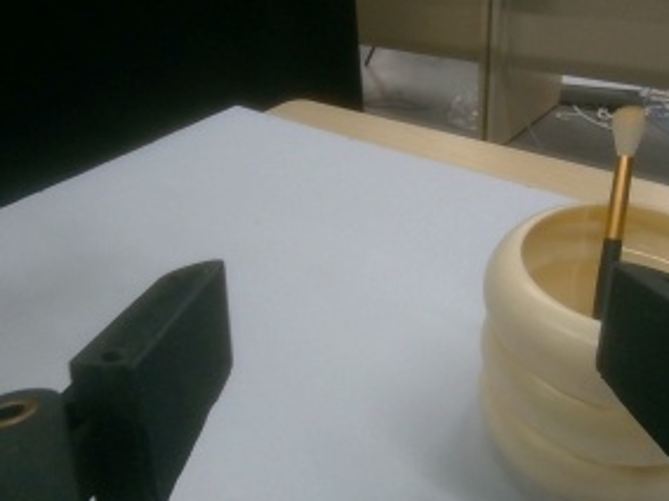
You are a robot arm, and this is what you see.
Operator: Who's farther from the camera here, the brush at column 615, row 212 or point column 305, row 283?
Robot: point column 305, row 283
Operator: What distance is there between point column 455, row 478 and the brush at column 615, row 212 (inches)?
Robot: 5.5
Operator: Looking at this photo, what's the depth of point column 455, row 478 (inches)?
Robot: 9.1
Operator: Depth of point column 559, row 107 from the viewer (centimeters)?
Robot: 247.3
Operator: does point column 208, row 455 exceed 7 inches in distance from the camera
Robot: yep
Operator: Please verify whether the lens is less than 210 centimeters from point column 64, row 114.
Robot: yep
